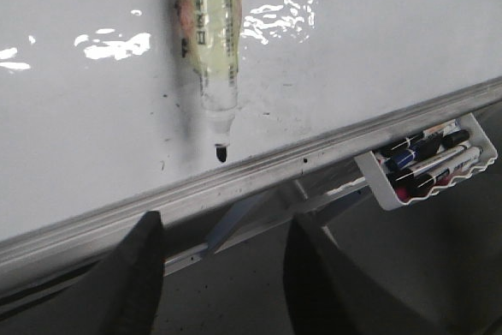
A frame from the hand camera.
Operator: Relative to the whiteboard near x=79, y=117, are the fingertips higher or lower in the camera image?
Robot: lower
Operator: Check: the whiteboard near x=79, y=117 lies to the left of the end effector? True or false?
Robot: true
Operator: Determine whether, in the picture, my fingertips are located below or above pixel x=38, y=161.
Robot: below
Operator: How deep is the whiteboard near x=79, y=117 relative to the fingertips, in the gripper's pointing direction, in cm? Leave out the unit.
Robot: 6.8
